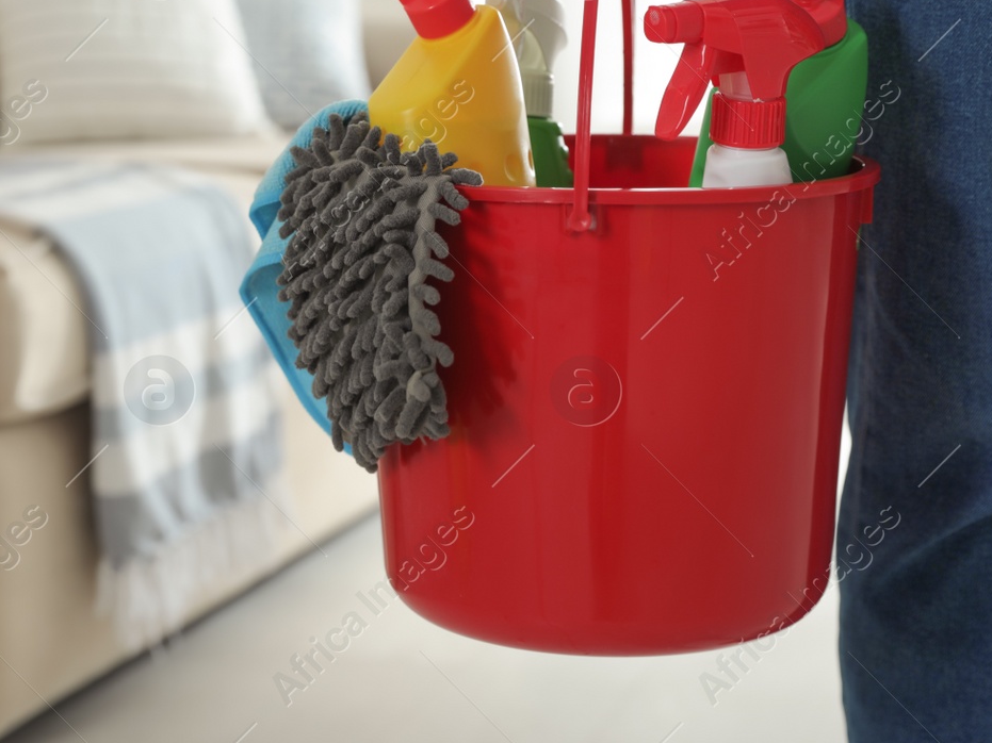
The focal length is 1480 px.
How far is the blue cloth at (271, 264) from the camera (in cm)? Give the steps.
Opposite edges: (363, 100), (328, 434)
Physical span ≈ 17.0 cm
Apparent span = √((363 − 328)² + (434 − 100)²) = 336 px
Depth = focal length × physical span ÷ apparent span = 1480 × 17.0 ÷ 336 = 74.9 cm
